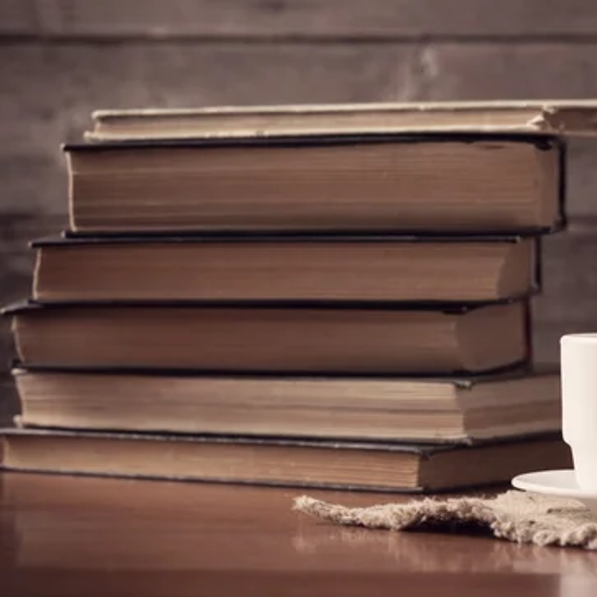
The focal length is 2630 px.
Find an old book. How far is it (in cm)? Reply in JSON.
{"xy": [295, 403], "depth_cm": 122.9}
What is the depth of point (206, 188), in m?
1.27
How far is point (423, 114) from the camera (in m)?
1.24
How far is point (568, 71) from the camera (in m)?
1.60
